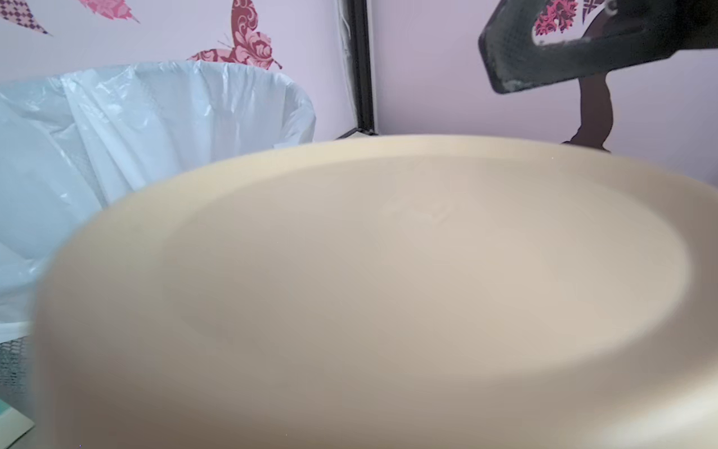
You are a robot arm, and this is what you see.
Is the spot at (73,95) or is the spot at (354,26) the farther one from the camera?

Probably the spot at (354,26).

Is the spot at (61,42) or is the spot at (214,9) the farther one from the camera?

Probably the spot at (214,9).

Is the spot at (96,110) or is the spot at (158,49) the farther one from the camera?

Probably the spot at (158,49).

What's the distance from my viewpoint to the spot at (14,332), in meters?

0.182 m or so.

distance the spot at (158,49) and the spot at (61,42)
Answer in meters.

~0.111 m

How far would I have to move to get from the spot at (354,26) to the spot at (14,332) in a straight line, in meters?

roughly 0.803 m

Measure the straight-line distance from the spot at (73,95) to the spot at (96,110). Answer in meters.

Approximately 0.017 m.

